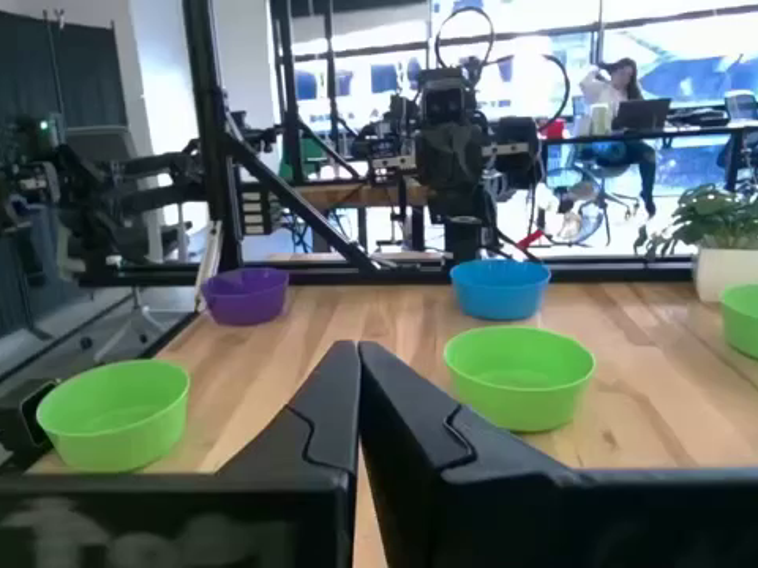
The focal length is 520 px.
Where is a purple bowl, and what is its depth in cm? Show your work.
Pixel: (234, 305)
Edges: (204, 296), (283, 296)
Apparent size = 283 − 204 = 79 px
Actual size ≈ 10.1 cm
Depth = focal length × actual size / apparent size = 520 × 10.1 / 79 = 66.5 cm
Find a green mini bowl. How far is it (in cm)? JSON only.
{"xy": [111, 415], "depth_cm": 45.9}
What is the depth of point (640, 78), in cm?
410.9
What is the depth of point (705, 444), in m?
0.369
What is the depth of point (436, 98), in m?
0.597
